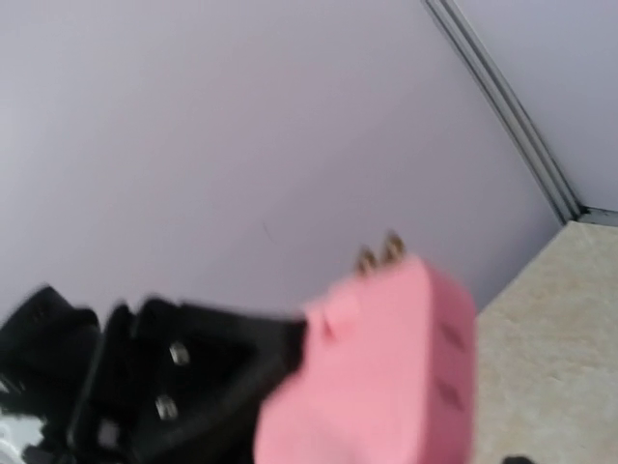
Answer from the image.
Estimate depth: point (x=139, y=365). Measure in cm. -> About 19.2 centimetres.
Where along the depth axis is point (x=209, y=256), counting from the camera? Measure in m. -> About 0.657 metres.
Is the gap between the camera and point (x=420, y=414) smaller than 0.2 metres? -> Yes.
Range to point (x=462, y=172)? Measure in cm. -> About 73.8 centimetres.
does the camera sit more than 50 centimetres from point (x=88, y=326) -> No.
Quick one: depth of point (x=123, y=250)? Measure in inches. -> About 24.8 inches.
